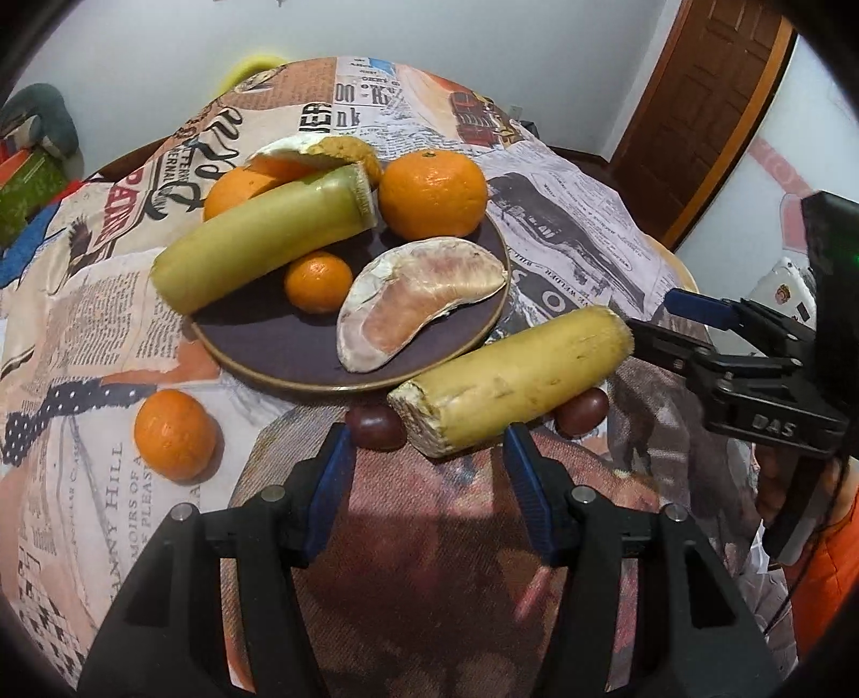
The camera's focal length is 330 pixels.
**Question:** Where would you grab the loose mandarin at <175, 435>, its right or left side, to pull it in toward the middle of the image?
[A] right [B] left
**Answer:** A

**Question:** If the peeled pomelo segment at <419, 300> is tapped gently on its left side as the camera sees it, so it shifts a bit, are the loose mandarin at <175, 435> and the peeled pomelo segment at <419, 300> further apart or closer together afterwards?
[A] further apart [B] closer together
**Answer:** A

**Question:** Dragging both straight at the camera, does the small mandarin at <317, 282> reach it before the loose mandarin at <175, 435>?
[A] yes [B] no
**Answer:** B

**Question:** Would the loose mandarin at <175, 435> need a longer hook than the small mandarin at <317, 282> to pull it in to the camera?
[A] yes [B] no
**Answer:** B

